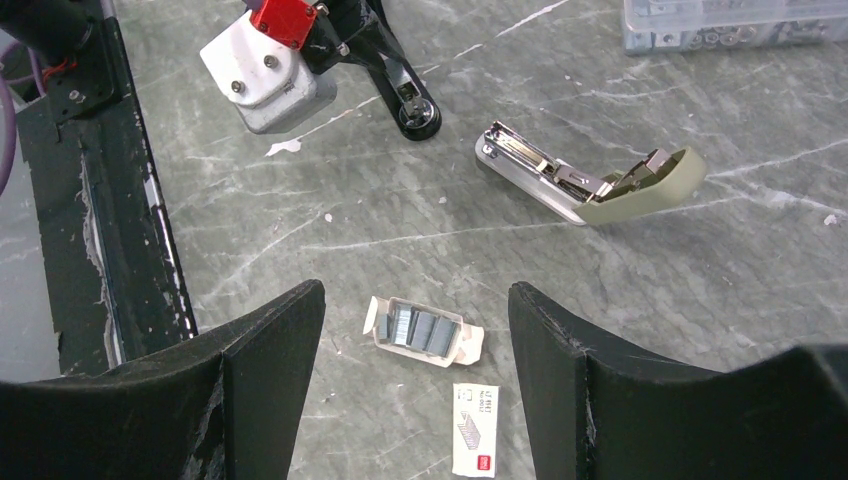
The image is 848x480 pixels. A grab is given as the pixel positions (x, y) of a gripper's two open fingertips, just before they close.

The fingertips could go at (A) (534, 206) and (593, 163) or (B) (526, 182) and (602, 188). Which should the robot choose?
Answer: A

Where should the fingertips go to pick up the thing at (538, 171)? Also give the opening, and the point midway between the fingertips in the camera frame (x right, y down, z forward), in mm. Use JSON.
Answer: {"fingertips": [[533, 214], [573, 163]], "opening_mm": 50, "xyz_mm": [90, -37, 321]}

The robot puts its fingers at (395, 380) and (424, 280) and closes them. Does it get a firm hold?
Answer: Yes

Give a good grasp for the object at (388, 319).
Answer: [[402, 379], [424, 283]]

